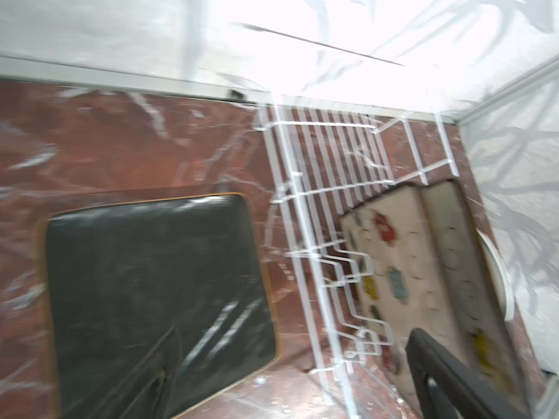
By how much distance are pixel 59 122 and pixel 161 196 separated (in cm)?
12.3

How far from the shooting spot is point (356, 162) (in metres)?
0.455

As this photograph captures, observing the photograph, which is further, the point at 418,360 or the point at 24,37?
the point at 24,37

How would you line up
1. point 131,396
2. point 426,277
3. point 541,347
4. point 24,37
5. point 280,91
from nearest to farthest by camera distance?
point 131,396 < point 426,277 < point 24,37 < point 280,91 < point 541,347

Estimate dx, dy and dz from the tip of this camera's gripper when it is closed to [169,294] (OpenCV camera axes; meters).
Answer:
(-0.124, 0.037, 0.173)

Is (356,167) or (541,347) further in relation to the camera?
(541,347)

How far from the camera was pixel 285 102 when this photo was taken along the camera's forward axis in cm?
42.5

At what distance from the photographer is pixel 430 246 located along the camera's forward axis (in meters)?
0.176

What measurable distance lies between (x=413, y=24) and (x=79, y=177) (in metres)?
0.497

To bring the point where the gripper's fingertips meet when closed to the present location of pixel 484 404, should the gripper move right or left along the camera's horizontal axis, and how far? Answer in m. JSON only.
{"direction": "right", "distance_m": 0.046}

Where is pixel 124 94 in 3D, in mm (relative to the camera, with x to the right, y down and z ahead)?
(-192, -134, 304)

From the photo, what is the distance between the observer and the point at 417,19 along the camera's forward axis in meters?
0.348

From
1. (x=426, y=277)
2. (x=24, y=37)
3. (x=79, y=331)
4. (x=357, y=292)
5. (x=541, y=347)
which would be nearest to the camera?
(x=426, y=277)

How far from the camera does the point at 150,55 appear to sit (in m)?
0.313

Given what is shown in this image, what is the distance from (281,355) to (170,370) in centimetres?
25.6

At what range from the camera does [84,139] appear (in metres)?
0.276

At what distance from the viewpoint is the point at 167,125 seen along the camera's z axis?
0.317m

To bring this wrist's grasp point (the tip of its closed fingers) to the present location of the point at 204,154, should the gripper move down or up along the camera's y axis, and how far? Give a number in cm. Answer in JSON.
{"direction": "up", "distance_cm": 12.1}

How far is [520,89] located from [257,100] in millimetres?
724

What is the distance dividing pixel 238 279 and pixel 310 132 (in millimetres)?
268

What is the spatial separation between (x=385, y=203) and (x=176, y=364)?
0.200 meters

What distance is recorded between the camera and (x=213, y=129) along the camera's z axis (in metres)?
0.344

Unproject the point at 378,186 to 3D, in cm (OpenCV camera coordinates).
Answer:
(20.1, -4.4, 46.6)

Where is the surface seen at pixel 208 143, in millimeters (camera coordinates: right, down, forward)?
(-99, -87, 335)

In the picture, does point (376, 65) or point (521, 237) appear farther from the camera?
point (521, 237)

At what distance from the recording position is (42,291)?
0.236 m

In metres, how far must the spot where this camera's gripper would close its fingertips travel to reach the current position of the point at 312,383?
0.285
